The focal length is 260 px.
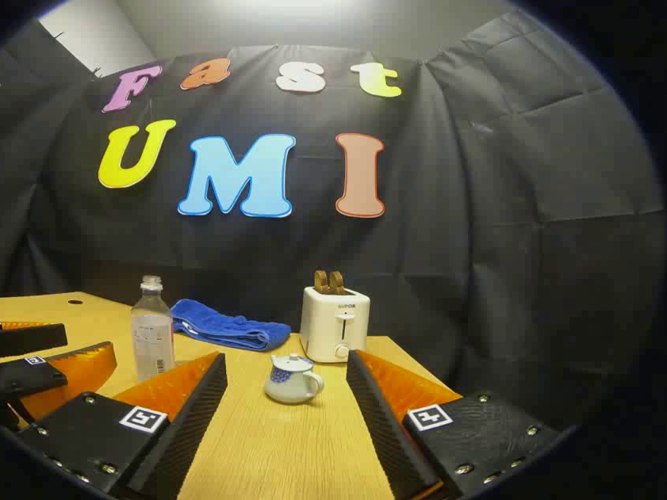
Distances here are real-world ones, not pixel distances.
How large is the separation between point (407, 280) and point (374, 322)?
17.4 cm

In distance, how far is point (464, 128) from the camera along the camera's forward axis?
0.731 meters

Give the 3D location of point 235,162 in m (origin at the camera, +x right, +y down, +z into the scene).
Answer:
(-0.295, -0.314, 0.696)

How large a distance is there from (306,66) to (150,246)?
1043 mm

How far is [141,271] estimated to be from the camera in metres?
0.626

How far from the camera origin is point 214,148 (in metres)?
0.688

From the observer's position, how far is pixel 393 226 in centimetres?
78.4

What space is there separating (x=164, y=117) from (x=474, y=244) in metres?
1.149

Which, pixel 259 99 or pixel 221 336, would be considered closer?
pixel 221 336

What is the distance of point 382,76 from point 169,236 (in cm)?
113.8

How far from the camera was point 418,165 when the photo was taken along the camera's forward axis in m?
0.813

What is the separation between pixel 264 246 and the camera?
0.701 metres

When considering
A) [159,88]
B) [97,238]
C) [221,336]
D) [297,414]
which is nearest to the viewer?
[297,414]

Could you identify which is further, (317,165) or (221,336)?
(317,165)

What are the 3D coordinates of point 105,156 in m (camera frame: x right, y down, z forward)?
(-0.803, -0.400, 0.573)

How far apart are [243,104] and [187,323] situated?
84.5 centimetres

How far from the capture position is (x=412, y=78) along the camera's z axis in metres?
0.886

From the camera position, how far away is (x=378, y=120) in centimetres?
81.7

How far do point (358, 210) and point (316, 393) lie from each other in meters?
0.593

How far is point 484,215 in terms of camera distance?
632mm

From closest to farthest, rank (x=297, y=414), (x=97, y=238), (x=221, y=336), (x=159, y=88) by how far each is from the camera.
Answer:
(x=297, y=414)
(x=221, y=336)
(x=97, y=238)
(x=159, y=88)

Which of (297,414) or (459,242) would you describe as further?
(459,242)

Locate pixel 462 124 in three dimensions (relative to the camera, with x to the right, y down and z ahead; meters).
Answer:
(0.505, -0.507, 0.738)
